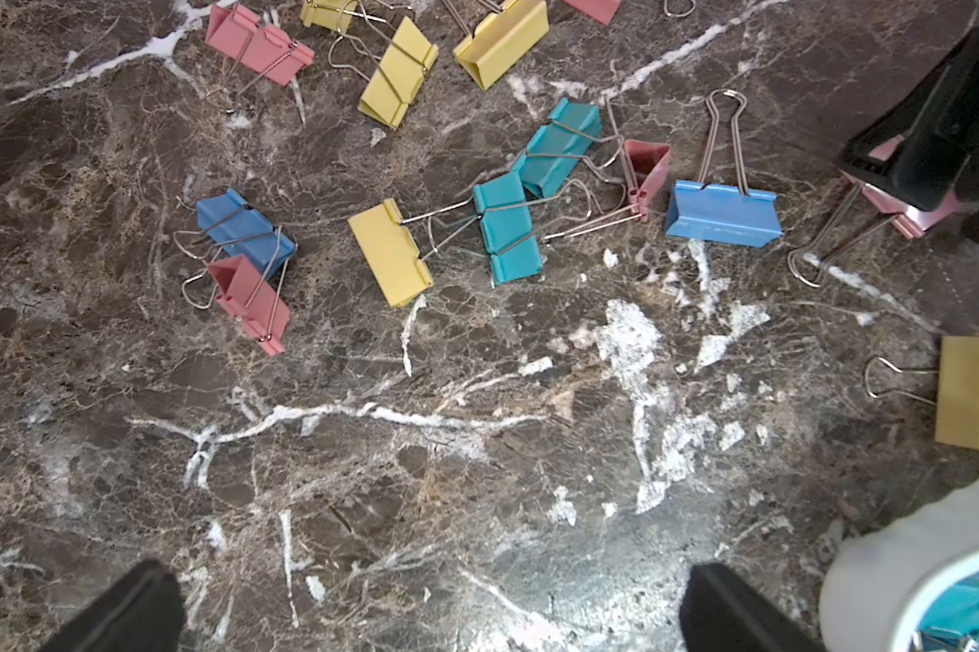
What lateral offset do the fingertips have to make up to be aligned with the yellow clip at (385, 240)?
[A] right by 2.3 cm
[B] left by 2.3 cm
-> [B]
Is the blue binder clip at (714, 213) leftward or rightward of the gripper?
[A] left
[B] right
-> [B]
How far ahead of your fingertips is the blue binder clip at (714, 213), counting only the way the gripper faces?
[A] 36.3 cm
[B] 19.7 cm
-> [B]
How far forward is the yellow clip at (385, 240), measured from the fingertips along where the gripper points?
[A] 20.1 cm
[B] 43.0 cm
-> [A]
